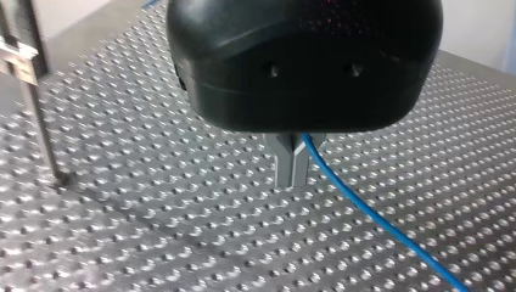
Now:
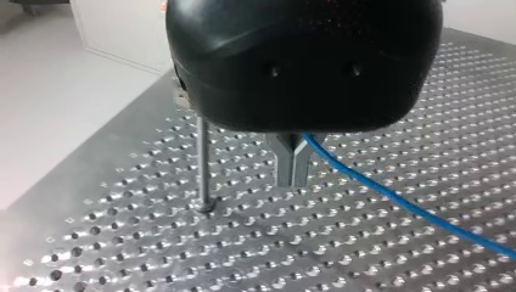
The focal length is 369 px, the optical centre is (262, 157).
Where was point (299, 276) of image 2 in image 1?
[145, 247]
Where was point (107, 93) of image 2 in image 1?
hidden
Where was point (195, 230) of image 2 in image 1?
[40, 205]
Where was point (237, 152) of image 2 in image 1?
[104, 128]
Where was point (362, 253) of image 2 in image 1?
[213, 224]
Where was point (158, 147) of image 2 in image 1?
[15, 121]
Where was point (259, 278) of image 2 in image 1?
[102, 250]
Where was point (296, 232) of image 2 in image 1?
[150, 206]
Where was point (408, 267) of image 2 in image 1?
[255, 235]
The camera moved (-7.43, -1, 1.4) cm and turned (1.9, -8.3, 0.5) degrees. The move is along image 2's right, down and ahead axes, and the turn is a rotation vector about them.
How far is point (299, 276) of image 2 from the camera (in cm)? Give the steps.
In image 1: (145, 247)
Lens distortion: small
Without the rotation = (145, 247) rotated by (-1.9, 8.3, -0.5) degrees = (202, 258)
Disparity in x = 202 - 299 = -97 px
Pixels from centre = 202 - 262 = -60 px
Depth = (focal length × move right - pixels from centre × move ahead) / disparity = (369 × (-7.43) - (-60) × 1.4) / (-97) = (-2741.67 - (-84)) / (-97) = -2657.67 / (-97) = 27.4 cm
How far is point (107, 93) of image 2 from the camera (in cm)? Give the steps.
In image 1: hidden, so can't triangulate
Estimated depth ≈ 145.0 cm
